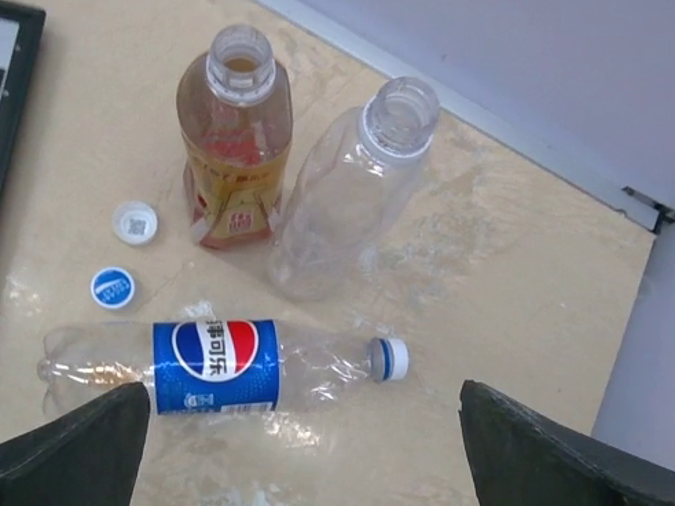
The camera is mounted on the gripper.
Which side of the Pepsi bottle at 237,366, left or right in the camera view, faces away from the blue cap at 112,288? right
In the camera's view, which way would the Pepsi bottle at 237,366 need to slide to line up with the blue cap at 112,288: left or right? left
Would cropping away the left half of the photo leave the white cap at 134,219 in it? no
A horizontal line sweeps down the photo from the top edge. Which of the blue cap at 112,288 or the Pepsi bottle at 237,366 does it touch first? the blue cap
